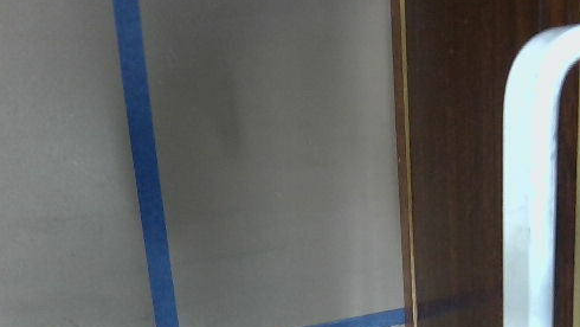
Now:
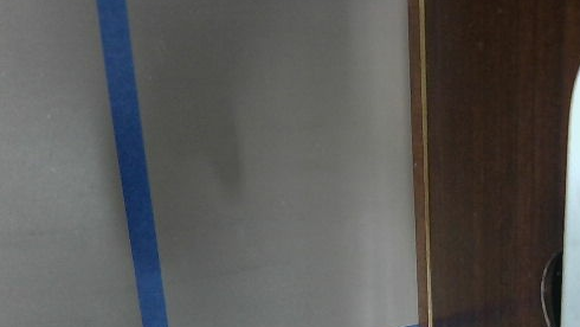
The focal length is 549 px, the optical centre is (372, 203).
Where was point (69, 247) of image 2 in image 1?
[88, 232]
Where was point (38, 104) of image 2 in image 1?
[62, 105]
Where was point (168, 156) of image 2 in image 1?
[176, 152]
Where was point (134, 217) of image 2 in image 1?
[146, 206]
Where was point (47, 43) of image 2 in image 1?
[71, 51]
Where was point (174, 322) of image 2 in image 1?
[181, 302]
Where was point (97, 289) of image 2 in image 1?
[113, 271]
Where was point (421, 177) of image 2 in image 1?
[405, 171]
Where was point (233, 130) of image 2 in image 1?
[234, 129]
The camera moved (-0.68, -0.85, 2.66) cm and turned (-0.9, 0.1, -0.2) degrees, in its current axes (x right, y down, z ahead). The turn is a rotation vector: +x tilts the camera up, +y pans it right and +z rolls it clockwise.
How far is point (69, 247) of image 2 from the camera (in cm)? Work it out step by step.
Same point in image 1: (88, 232)
Lens distortion: small
Corrected for the turn = (88, 232) rotated by (0.9, -0.1, 0.2) degrees = (87, 222)
Disparity in y = 222 - 247 = -25 px
Pixels from centre = 222 - 203 = 19 px
Depth = (focal length * move down - pixels from centre * move ahead) / disparity = (549 * (-0.85) - 19 * 2.66) / (-25) = (-466.65 - 50.54) / (-25) = -517.19 / (-25) = 20.7 cm
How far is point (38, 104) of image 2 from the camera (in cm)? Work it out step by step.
Same point in image 1: (62, 105)
Lens distortion: small
Corrected for the turn = (62, 105) rotated by (0.9, -0.1, 0.2) degrees = (60, 95)
Disparity in x = 60 - 38 = 22 px
Pixels from centre = 60 - 372 = -312 px
Depth = (focal length * move right - pixels from centre * move ahead) / disparity = (549 * (-0.68) - (-312) * 2.66) / 22 = (-373.32 - (-829.92)) / 22 = 456.6 / 22 = 20.8 cm
